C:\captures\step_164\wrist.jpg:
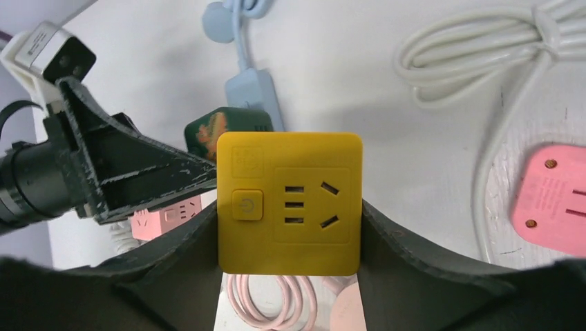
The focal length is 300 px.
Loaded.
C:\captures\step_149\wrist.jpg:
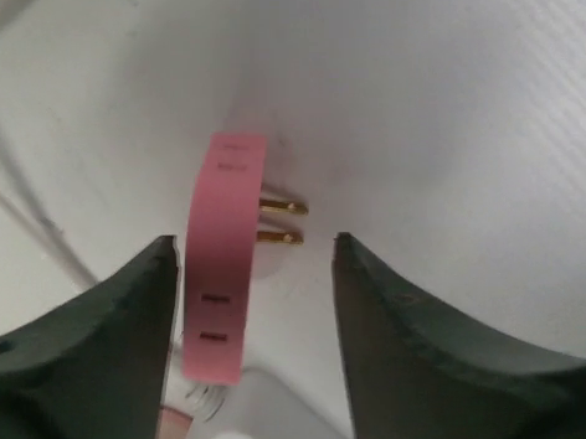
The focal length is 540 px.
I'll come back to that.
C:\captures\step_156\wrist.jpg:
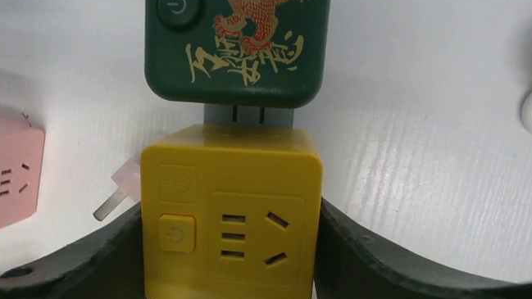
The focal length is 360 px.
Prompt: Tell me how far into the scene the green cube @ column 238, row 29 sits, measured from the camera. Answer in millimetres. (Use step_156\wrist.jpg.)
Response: 106 millimeters

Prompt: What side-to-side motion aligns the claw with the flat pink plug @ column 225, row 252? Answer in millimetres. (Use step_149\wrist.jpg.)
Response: left 7 millimeters

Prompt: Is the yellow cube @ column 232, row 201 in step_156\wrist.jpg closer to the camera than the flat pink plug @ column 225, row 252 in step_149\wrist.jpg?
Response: yep

